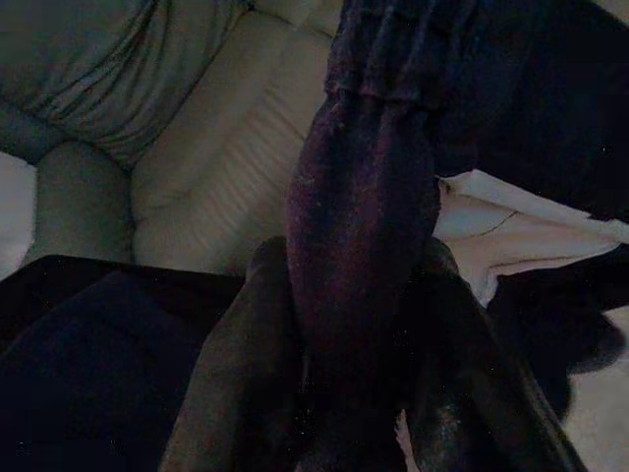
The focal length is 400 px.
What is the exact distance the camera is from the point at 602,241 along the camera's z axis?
125 mm

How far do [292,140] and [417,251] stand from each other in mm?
550

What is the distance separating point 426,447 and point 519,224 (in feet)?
0.253

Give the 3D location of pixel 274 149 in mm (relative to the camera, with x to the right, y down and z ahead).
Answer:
(-63, -130, 600)

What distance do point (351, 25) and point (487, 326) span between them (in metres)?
0.054

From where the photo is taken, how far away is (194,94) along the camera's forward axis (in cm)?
84.5

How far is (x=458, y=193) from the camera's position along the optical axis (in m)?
0.097

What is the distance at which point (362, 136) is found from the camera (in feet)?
0.208

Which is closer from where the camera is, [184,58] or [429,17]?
[429,17]

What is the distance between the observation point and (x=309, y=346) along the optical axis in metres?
0.065

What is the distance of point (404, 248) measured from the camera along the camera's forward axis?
61 millimetres

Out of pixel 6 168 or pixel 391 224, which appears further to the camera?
pixel 6 168

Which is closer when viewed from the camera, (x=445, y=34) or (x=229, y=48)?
(x=445, y=34)

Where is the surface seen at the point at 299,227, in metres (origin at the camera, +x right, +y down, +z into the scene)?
(-0.003, -0.001, 0.063)

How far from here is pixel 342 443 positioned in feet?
0.221

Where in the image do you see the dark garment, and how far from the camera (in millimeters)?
(360, 197), 61 millimeters

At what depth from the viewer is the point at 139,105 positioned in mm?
847

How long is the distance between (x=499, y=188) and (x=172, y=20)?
0.911 m
